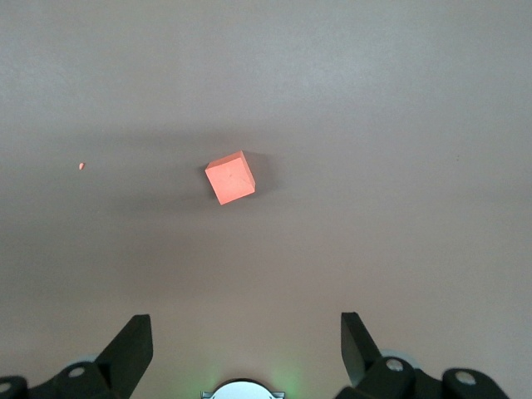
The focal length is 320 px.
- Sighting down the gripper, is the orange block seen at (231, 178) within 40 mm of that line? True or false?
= false
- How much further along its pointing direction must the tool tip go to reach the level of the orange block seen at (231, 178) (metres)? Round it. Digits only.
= 0.35
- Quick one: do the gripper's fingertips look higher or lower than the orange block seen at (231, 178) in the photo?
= lower
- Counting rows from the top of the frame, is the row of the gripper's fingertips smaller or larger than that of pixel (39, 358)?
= smaller
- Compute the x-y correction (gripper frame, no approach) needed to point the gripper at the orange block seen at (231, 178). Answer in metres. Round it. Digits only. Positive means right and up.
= -0.04, 0.05
